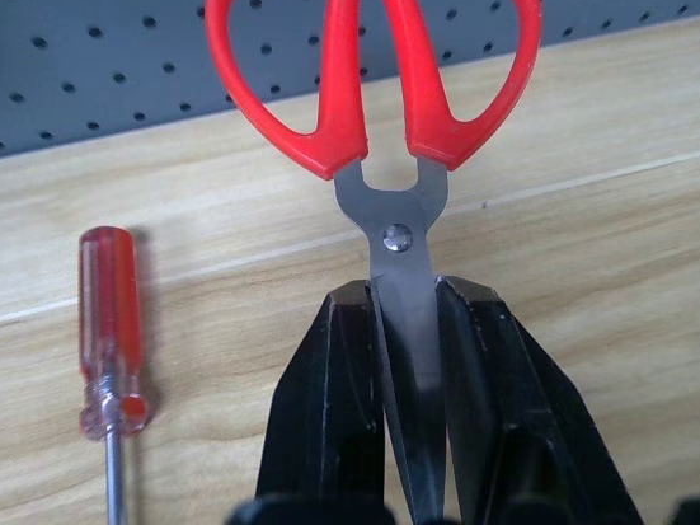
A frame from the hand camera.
Comparing how far the red-handled scissors at (342, 73) and the slim red-handled screwdriver at (113, 328) are from the camera, the farther is the slim red-handled screwdriver.
As the crow flies, the slim red-handled screwdriver at (113, 328) to the red-handled scissors at (342, 73) is 0.13 meters.
distance from the point at (198, 397) to the point at (208, 150) is roughly 0.13 meters
Judging by eye, the point at (574, 435) is 0.07 meters from the camera.
From the viewpoint of this photo, the point at (208, 150) is 0.26 meters away.
The estimated depth of the point at (648, 190) from the camera is 0.22 meters.
Measured from the camera, the point at (341, 268) is 0.21 meters away.
